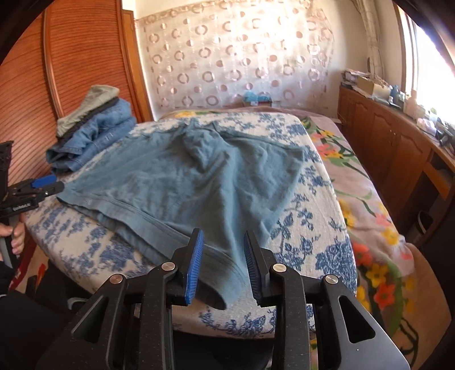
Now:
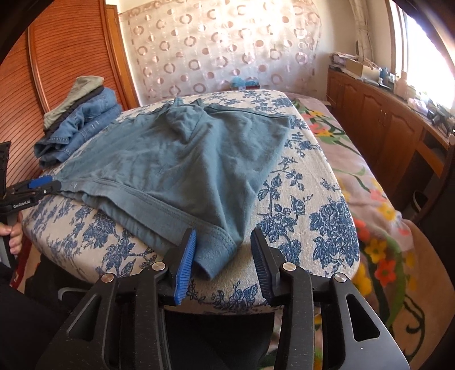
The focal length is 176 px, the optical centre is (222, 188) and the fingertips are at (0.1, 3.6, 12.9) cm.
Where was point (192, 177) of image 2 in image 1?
[210, 210]
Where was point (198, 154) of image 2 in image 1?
[216, 189]
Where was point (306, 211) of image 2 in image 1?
[313, 251]
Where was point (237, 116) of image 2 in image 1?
[254, 145]
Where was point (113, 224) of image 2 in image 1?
[131, 250]
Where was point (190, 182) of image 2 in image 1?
[208, 215]
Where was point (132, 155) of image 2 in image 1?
[149, 179]
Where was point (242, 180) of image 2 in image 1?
[258, 219]
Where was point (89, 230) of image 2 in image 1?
[106, 252]
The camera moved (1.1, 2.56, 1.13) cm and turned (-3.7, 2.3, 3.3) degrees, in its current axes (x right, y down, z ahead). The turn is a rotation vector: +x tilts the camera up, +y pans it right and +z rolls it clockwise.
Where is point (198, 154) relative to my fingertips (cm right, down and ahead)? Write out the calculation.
Match in image 1: (216, 189)
Lens distortion: small
Corrected for the turn = (216, 189) rotated by (3.7, -2.3, -3.3) degrees = (209, 178)
Shift in y = 178 - 154 = 24 px
Pixels from centre = 178 - 188 = -10 px
Depth = (focal length * move down - pixels from centre * move ahead) / shift = (176 * 2.56 - (-10) * 1.13) / 24 = (450.56 - (-11.3)) / 24 = 461.86 / 24 = 19.2 cm
Right of the camera = (x - centre x) * depth / focal length = (198 - 222) * 19.2 / 176 = -2.6 cm
Down from the camera = (y - centre y) * depth / focal length = (154 - 188) * 19.2 / 176 = -3.7 cm
Offset = (right, down, depth) - fingertips = (-2.6, -3.7, 19.2) - (0.1, 3.6, 12.9) = (-2.7, -7.3, 6.3) cm
Between the fingers? no
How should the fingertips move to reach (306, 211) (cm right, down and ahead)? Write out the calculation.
Match in image 1: (313, 251)
Lens distortion: too large to triangulate
Depth by eye ≈ 13.9 cm
Right of the camera ≈ 7.2 cm
Down from the camera ≈ 2.0 cm
Offset = (right, down, depth) - fingertips = (7.2, 2.0, 13.9) - (0.1, 3.6, 12.9) = (7.1, -1.6, 1.0) cm
Between the fingers? no
